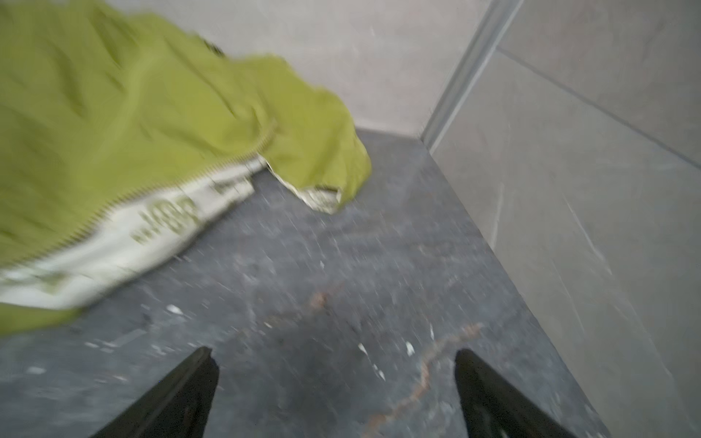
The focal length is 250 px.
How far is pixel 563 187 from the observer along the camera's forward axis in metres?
0.328

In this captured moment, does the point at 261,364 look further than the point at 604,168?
No

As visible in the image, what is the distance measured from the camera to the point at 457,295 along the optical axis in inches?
11.27

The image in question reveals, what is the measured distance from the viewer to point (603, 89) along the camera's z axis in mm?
294

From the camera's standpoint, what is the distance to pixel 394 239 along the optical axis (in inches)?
12.52

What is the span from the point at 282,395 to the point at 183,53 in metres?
0.343

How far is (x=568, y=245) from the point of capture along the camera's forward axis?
12.61 inches

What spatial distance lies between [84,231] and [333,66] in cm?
41.3

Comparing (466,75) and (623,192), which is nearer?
(623,192)

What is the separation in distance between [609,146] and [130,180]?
50.2 cm

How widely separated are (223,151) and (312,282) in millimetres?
159

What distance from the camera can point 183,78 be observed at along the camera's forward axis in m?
0.258

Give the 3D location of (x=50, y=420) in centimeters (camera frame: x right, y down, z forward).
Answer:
(-16.9, 11.3, 14.6)

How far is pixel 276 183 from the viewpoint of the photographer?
326 mm

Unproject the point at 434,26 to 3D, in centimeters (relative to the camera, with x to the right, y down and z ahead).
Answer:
(17.2, -31.0, 42.4)

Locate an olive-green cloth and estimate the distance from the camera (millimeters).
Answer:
[132,113], 229 millimeters

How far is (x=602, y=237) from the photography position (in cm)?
28.8

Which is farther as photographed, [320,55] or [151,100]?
[320,55]
